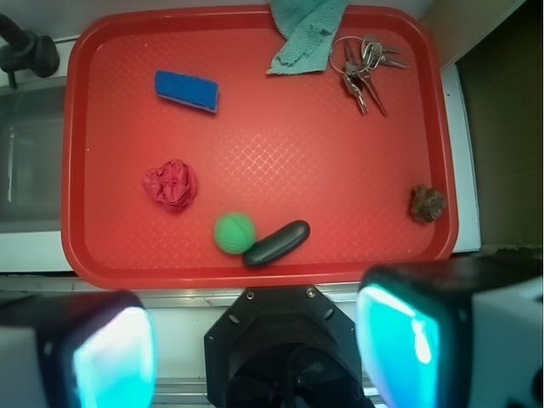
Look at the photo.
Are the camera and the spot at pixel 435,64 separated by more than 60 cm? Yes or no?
No

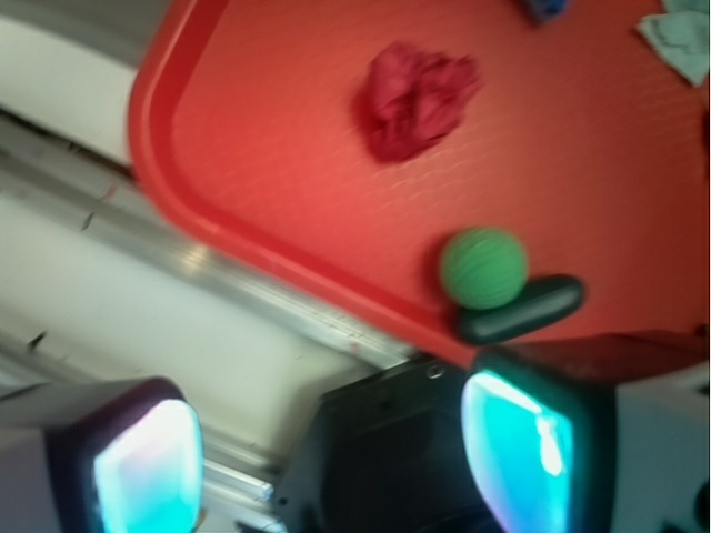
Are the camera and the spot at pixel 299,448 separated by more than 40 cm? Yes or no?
No

